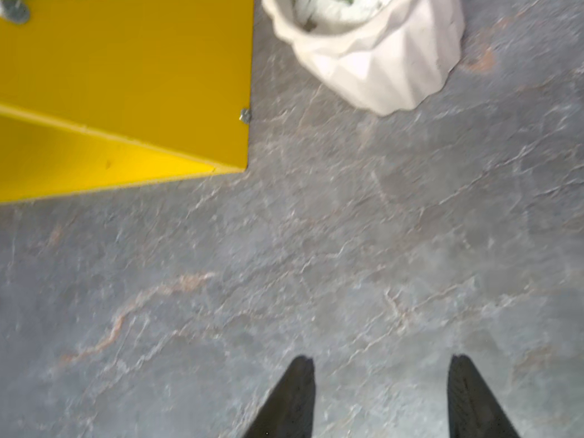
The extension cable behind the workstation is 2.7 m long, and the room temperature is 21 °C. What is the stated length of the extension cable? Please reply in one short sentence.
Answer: The extension cable is 2.7 m long.
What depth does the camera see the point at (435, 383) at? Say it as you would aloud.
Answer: Nineteen centimetres.
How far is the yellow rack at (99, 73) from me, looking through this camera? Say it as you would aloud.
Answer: Nineteen centimetres.
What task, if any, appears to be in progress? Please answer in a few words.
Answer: No clear task; the gripper is empty.
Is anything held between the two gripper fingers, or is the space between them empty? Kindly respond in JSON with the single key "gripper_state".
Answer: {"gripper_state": "empty"}
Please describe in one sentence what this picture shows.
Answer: The picture shows a grey, veined stone-like surface with part of a yellow object at the upper left, a white faceted pot at the top, and two dark gripper fingers at the bottom edge.
